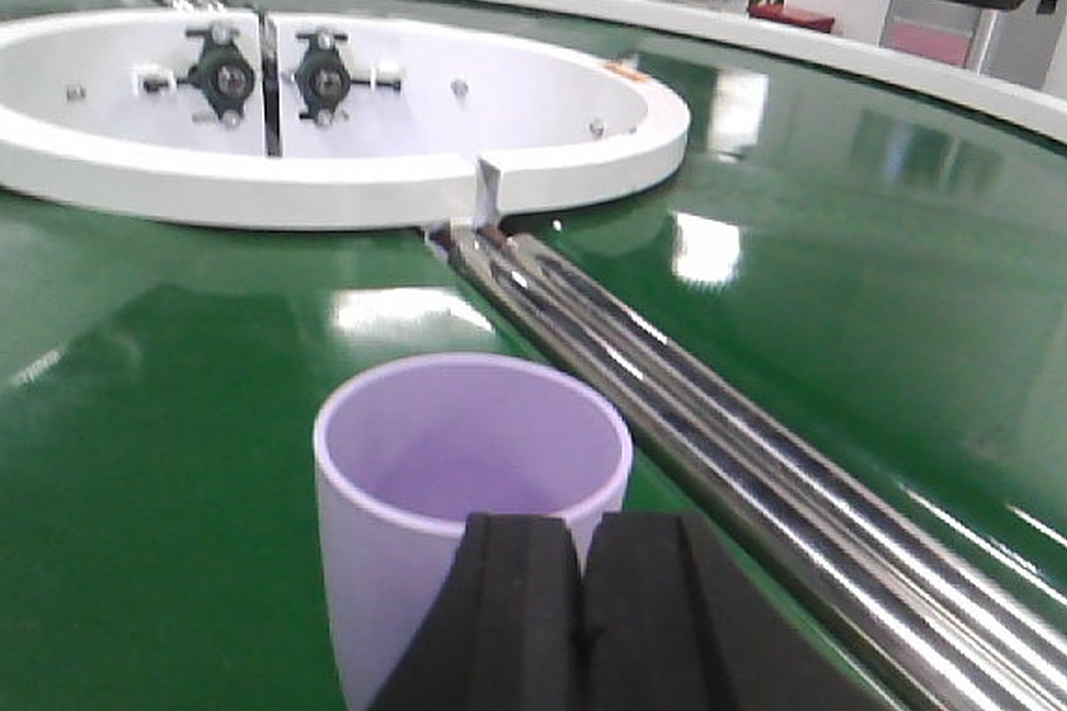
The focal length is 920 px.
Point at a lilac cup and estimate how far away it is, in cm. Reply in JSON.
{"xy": [470, 486], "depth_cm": 27.4}
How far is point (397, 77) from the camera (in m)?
1.081
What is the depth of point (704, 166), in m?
0.843
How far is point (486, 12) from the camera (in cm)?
149.3
